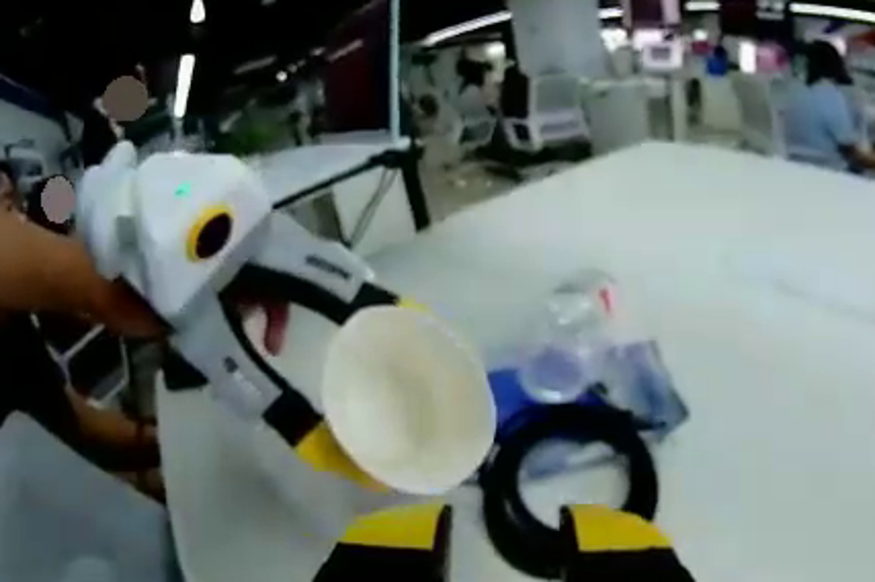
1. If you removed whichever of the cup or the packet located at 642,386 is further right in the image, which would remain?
The cup.
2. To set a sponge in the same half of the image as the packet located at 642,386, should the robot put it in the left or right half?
Right.
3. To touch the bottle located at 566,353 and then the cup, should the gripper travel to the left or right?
Left.
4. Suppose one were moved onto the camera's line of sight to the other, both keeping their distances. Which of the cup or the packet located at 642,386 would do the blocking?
The cup.
